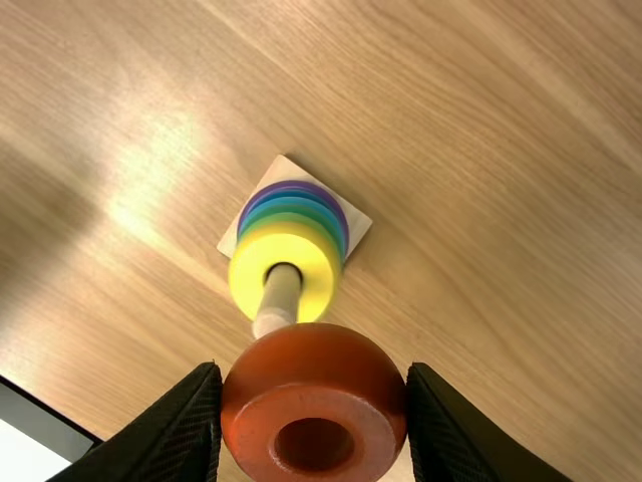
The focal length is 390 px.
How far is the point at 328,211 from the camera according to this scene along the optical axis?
231 millimetres

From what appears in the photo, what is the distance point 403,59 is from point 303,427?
263mm

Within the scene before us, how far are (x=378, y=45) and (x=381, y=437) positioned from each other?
0.27 m

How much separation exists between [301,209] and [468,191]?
0.16m

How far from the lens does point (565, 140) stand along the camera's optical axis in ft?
0.95

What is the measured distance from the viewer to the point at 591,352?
1.077 feet

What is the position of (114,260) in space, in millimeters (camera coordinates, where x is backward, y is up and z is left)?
(-307, -14, 158)

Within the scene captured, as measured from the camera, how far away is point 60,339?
0.32 m

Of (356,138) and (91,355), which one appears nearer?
(356,138)

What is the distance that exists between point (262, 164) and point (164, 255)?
0.11 meters

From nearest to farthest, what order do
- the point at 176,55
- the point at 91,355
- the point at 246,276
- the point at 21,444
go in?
the point at 246,276 < the point at 176,55 < the point at 91,355 < the point at 21,444

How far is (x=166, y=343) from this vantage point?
0.32 metres

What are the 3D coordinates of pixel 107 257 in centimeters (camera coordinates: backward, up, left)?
(-30.6, -1.2, 16.4)

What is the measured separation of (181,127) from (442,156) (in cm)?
19.6

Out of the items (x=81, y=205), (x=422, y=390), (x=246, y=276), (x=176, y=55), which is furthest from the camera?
(x=81, y=205)

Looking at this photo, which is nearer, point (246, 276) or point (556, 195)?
point (246, 276)

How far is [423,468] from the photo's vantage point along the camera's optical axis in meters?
0.08

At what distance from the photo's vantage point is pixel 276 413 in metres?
0.08

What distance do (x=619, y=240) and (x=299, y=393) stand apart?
0.34 metres

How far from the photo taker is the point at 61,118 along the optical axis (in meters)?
0.28

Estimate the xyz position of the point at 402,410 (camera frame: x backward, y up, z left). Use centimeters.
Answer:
(-8.4, -3.6, -1.9)

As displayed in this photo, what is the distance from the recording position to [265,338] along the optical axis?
8.9 cm

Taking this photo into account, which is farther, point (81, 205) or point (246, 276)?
point (81, 205)
